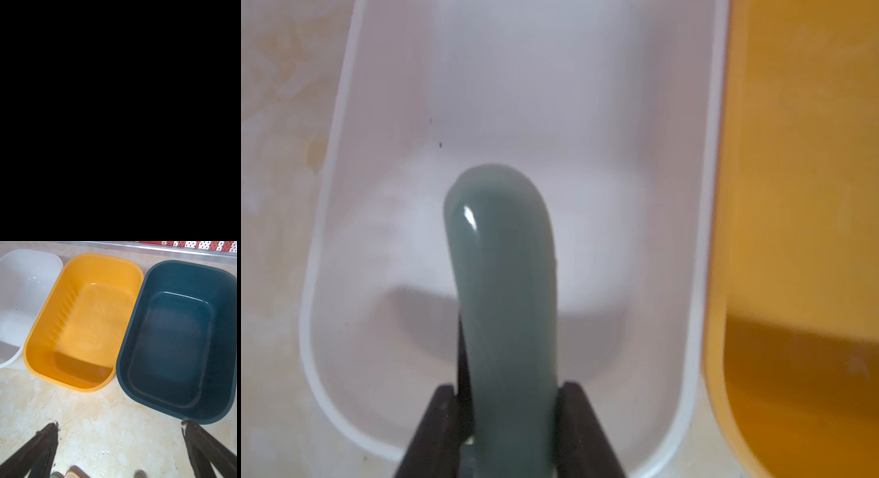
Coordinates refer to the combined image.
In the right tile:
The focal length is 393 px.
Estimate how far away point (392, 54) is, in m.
0.209
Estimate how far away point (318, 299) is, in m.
0.171
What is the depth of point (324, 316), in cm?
17.5
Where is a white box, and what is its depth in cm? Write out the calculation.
Location: (343, 109)
Edges: (327, 144), (713, 187)
Size in pixels = sqrt((713 - 327)**2 + (187 - 144)**2) = 388 px
Physical size ~ 15.9 cm
Depth = focal length * physical size / size in pixels = 393 * 15.9 / 388 = 16.1 cm
